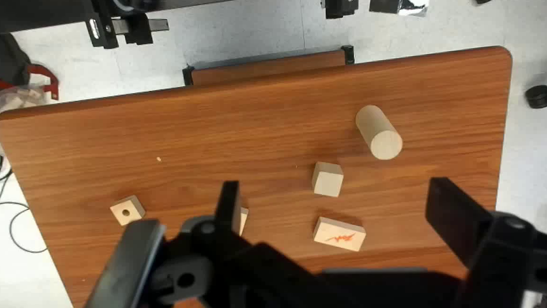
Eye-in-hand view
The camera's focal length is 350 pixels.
Can you tell how far the table at column 234, row 139 is from the camera, in cm? Round it. Reply in plain English. (Use "missing" if it's out of view.) About 41cm from the camera.
Do you see a small wooden block anywhere? yes
What distance separates the surface at column 384, row 260 from the camera, in cm? Round it. Reply in plain English. The surface at column 384, row 260 sits about 47cm away.
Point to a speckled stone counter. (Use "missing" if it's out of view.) missing
